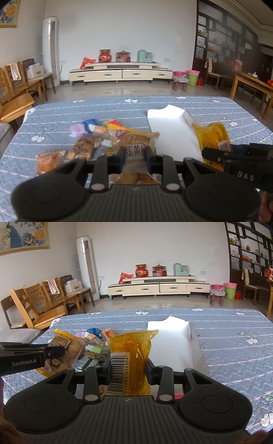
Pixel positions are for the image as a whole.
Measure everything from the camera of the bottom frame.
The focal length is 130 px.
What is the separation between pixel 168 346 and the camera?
1.152 feet

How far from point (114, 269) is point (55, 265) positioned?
1305 millimetres

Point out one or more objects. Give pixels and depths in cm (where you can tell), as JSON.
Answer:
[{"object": "yellow snack packet", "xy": [132, 352]}, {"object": "white open box", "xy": [172, 341], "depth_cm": 36.7}, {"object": "table", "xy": [230, 333], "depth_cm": 35.6}]

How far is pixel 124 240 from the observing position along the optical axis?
2185 millimetres

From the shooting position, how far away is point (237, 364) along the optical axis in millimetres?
237

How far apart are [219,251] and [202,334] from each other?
8.090 ft

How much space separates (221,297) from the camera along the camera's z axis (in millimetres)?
1561

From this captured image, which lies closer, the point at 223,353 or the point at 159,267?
the point at 223,353

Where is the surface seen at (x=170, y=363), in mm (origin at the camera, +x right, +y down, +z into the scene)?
(91, 77, 293)

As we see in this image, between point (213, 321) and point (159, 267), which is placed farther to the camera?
point (159, 267)

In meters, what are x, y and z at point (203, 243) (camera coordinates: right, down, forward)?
(1.336, -1.654, 1.687)

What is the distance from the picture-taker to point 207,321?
0.445 meters

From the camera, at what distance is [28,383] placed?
26.4 cm

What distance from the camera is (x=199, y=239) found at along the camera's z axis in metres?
1.676

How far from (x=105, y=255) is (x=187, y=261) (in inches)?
67.79

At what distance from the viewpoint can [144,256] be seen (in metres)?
2.272

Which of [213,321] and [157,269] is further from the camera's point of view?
[157,269]

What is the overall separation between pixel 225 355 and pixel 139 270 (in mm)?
2585
